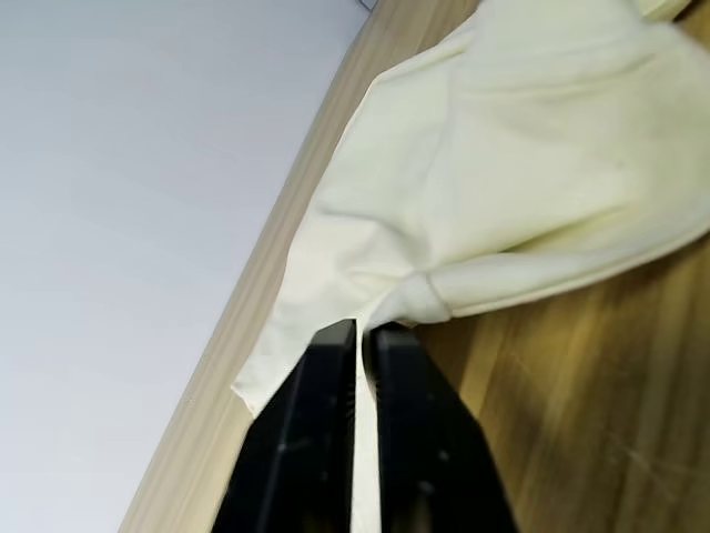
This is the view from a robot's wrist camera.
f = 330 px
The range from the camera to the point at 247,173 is 627 mm.
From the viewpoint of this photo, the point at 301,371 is 70 mm away.
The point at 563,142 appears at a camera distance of 114 mm.
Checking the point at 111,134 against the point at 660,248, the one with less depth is the point at 660,248.
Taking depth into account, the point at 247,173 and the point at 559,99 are 598 mm apart.
